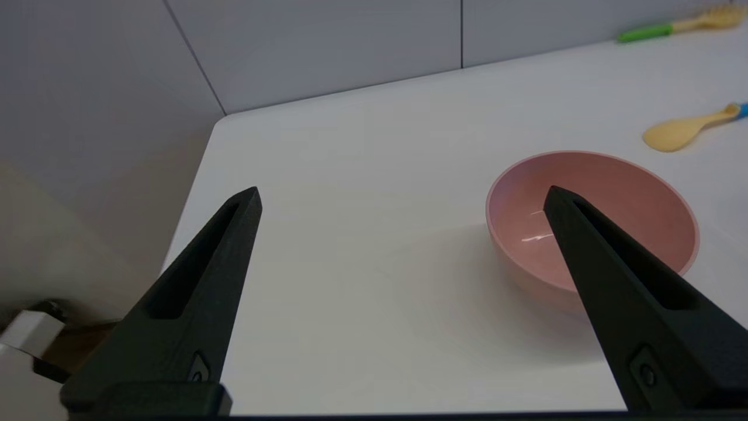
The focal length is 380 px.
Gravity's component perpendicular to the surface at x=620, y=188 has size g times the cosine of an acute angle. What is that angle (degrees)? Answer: 76 degrees
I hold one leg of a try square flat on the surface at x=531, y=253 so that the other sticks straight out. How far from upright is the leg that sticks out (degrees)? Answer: 4 degrees
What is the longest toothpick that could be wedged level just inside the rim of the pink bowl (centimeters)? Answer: 14.1 centimetres
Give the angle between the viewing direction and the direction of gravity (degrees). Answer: 44 degrees
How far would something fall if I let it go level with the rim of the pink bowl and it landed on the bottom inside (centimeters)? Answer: 7.0 centimetres
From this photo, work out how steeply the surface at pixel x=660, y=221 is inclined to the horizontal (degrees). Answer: 78 degrees
